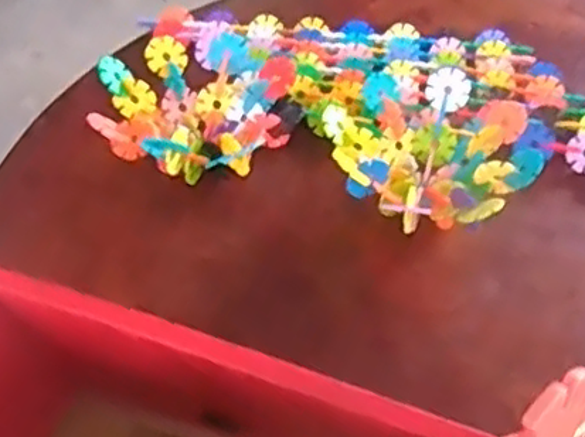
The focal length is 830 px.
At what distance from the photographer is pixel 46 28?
5.502ft

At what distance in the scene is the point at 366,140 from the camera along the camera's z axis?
0.589 meters

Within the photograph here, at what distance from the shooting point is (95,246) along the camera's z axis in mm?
592

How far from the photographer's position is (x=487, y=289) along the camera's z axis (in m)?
0.550

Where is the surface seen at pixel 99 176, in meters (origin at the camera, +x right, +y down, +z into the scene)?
(-0.144, -0.032, 0.631)

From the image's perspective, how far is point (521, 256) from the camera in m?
0.576

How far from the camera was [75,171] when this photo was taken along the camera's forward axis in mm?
633

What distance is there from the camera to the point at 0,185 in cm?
62.4

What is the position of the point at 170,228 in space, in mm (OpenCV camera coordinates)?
(-87, 7, 602)

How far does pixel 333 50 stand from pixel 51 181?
25.8 cm

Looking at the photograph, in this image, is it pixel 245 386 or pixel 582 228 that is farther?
pixel 582 228

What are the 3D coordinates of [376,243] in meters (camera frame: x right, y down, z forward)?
(0.059, 0.018, 0.577)

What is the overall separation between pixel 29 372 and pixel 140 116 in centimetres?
32.0

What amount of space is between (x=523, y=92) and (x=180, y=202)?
29.3 cm

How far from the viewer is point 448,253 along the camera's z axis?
57.2 cm

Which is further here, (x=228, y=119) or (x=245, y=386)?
(x=228, y=119)

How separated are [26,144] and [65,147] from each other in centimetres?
3.1

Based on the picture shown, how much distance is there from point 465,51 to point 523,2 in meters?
0.143

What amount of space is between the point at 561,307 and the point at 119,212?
0.319 metres

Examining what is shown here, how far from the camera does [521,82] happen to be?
2.229 feet
